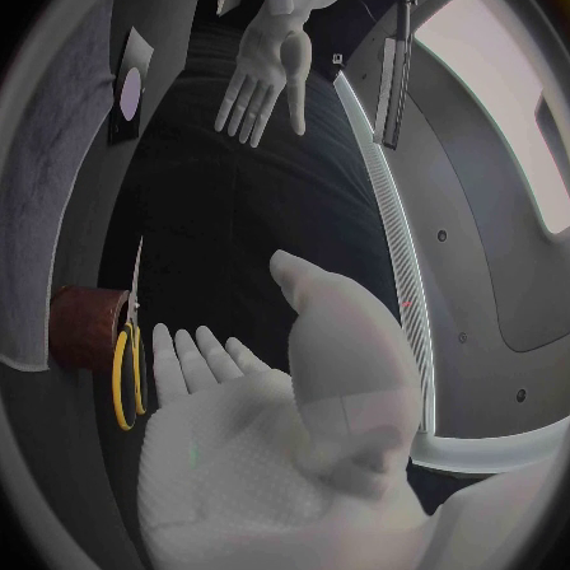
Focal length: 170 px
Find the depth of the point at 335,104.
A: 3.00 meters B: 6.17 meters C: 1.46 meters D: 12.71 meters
C
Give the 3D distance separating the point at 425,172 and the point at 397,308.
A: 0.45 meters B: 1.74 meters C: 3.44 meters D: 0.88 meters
D
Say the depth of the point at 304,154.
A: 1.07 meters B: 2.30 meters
A
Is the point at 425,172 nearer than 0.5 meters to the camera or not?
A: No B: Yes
A
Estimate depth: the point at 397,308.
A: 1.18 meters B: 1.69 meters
A
